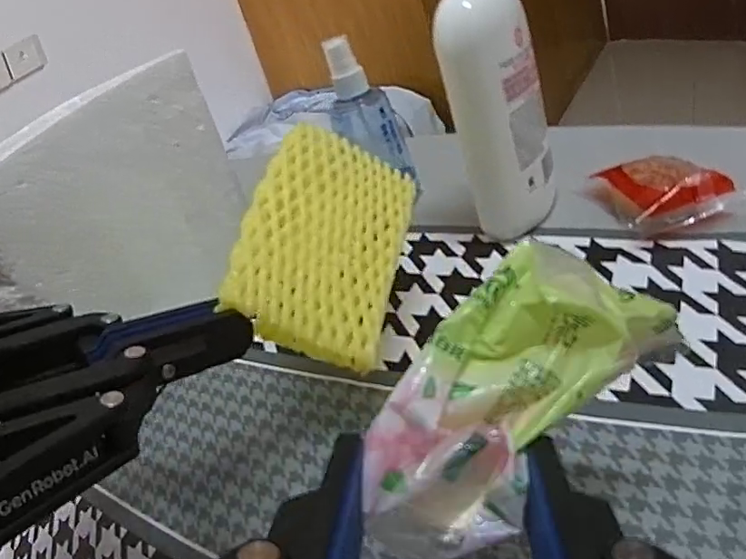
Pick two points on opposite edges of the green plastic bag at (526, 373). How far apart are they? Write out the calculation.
Real size ≈ 7.6 cm
Opposite edges: (382, 541), (605, 282)
Apparent size = √((605 - 382)² + (541 - 282)²) = 342 px
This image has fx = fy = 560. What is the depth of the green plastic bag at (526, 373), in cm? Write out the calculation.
Depth = focal length × real size / apparent size = 560 × 7.6 / 342 = 12.4 cm
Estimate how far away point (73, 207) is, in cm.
22.2
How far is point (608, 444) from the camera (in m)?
0.199
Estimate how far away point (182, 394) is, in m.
0.285
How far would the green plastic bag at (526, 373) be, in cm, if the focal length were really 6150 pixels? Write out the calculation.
Depth = focal length × real size / apparent size = 6150 × 7.6 / 342 = 136.7 cm
